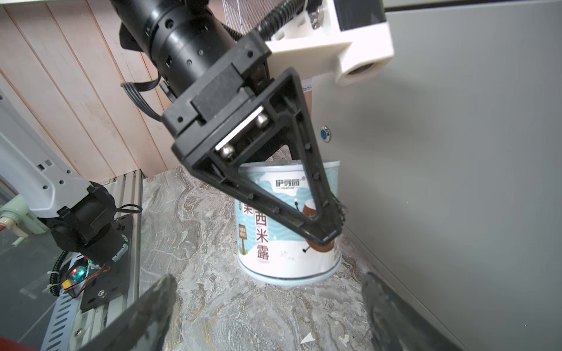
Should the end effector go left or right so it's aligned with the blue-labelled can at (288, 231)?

Confirmed: right.

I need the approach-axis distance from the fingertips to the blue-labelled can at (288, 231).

Close to 1.9 centimetres.

